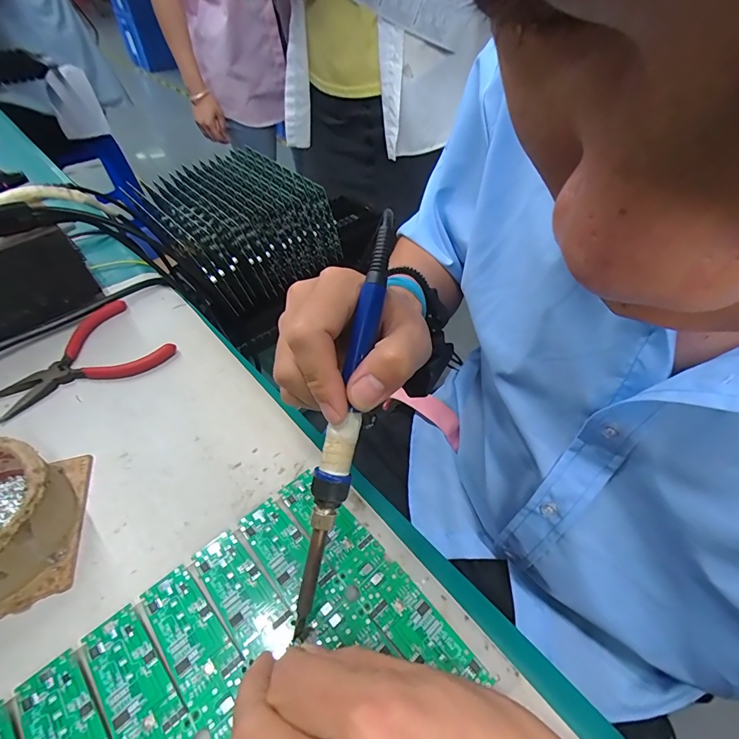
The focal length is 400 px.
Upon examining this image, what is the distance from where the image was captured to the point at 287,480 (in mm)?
271

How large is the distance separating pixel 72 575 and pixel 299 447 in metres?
0.14

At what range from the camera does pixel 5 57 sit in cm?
71.0

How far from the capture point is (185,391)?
317 mm

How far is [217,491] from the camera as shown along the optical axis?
0.26 m

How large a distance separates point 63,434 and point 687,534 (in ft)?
1.35

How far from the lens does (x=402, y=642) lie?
0.669ft

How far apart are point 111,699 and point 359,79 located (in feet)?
3.03

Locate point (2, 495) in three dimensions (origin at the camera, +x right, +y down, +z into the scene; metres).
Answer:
(-0.224, 0.077, 0.246)

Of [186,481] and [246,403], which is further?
[246,403]

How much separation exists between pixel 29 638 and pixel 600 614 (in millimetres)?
372

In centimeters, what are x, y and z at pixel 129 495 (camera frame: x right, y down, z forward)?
(-15.4, 8.1, 26.0)

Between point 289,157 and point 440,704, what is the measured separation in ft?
4.52

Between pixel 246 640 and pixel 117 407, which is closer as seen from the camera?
pixel 246 640

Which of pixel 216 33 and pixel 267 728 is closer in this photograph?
pixel 267 728

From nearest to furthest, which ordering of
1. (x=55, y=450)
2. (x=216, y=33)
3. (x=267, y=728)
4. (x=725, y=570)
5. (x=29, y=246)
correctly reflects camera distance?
(x=267, y=728) → (x=725, y=570) → (x=55, y=450) → (x=29, y=246) → (x=216, y=33)

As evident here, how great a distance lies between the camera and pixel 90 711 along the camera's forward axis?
184 mm

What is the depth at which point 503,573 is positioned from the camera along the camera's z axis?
0.40m

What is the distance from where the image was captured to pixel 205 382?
325 mm

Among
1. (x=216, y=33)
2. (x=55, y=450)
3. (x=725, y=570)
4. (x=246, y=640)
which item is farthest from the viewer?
(x=216, y=33)

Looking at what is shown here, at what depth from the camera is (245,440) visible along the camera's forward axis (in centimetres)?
28.8

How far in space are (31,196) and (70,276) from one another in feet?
0.23

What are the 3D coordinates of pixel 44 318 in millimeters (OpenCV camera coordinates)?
(-277, -44, 344)
